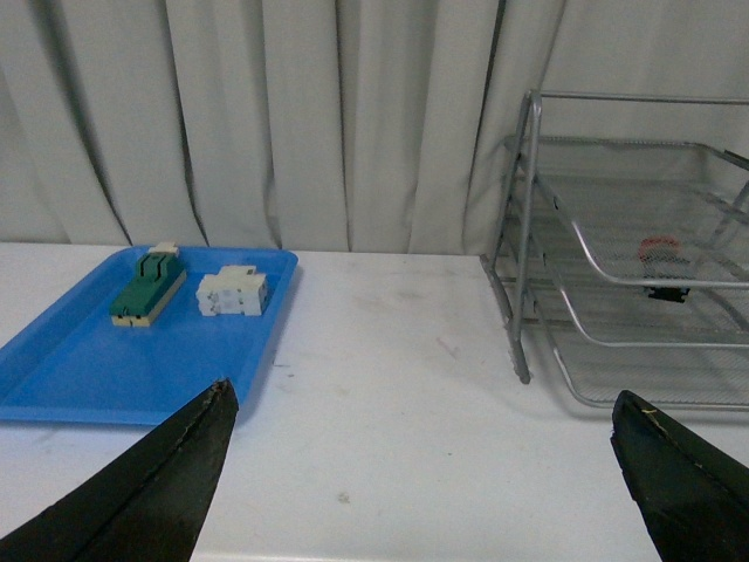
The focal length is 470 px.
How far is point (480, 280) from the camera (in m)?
0.677
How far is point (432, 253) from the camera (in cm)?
74.0
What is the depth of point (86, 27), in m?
0.557
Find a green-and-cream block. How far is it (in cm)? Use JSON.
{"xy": [148, 290], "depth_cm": 58.5}
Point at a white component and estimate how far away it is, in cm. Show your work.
Position in the image: (233, 292)
Edges: (197, 290), (267, 290)
Size in pixels = 267 - 197 = 70 px
Real size: about 8.5 cm
Depth = focal length * real size / size in pixels = 470 * 8.5 / 70 = 57.1 cm
